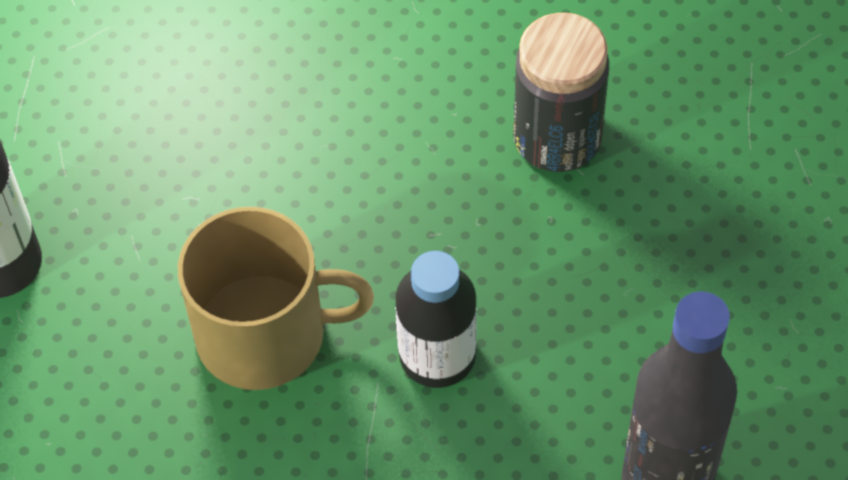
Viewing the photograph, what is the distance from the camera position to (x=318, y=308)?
134.0cm

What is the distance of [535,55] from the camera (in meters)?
1.351

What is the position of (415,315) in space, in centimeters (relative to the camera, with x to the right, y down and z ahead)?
(-0.5, 4.8, 128.5)

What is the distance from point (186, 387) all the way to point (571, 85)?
32.9 cm

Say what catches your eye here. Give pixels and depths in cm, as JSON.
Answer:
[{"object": "mug", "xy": [255, 285], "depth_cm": 139.4}, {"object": "bottle", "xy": [436, 321], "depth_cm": 128.3}]

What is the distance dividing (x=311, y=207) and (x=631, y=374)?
0.257 meters

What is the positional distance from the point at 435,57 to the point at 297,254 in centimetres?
22.6

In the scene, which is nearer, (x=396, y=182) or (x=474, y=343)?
(x=474, y=343)

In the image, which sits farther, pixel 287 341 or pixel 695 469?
pixel 287 341

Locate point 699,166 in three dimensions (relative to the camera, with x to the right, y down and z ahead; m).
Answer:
(0.197, -0.053, 1.440)

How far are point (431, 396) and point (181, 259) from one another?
193 millimetres

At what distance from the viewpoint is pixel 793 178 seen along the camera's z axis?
4.701ft

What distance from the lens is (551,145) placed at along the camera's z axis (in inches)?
55.26

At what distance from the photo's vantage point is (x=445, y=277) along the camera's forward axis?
1.268 meters

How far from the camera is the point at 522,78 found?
1365 mm

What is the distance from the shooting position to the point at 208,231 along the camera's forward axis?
4.343 feet

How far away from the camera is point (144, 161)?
4.760 ft

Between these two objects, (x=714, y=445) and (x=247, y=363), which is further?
(x=247, y=363)
